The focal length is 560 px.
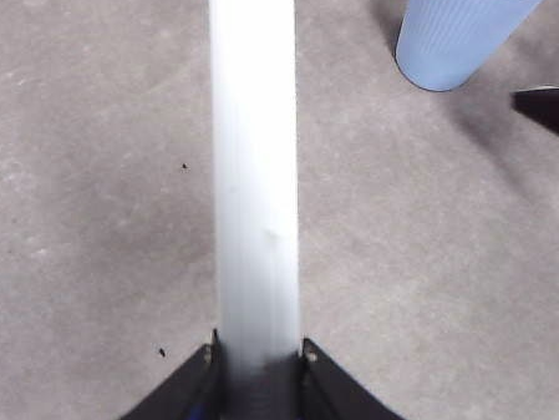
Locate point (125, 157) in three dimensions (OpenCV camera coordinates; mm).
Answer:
(-100, -34, 367)

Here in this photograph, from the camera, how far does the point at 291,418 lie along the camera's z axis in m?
0.118

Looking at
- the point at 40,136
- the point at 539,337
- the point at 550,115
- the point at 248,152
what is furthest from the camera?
the point at 40,136

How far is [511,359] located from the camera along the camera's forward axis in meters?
0.337

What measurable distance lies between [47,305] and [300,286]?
14.9 centimetres

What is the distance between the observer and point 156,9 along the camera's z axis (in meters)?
0.419

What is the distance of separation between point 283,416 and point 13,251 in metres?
0.270

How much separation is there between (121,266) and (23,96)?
5.51 inches

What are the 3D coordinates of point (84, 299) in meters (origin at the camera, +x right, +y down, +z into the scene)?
(-0.114, 0.052, 0.325)

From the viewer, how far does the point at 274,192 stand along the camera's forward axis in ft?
0.374

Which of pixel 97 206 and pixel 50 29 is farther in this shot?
pixel 50 29

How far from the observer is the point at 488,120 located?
1.339ft

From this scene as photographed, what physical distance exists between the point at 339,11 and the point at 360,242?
185 millimetres

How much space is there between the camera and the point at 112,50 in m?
0.401

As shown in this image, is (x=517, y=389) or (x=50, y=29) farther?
(x=50, y=29)

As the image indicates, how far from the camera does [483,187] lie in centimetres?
38.5

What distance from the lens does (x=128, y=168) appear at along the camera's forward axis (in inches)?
14.32

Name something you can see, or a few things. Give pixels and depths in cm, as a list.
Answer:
- table [26, 193]: 35.0 cm
- cup brush [253, 193]: 11.3 cm
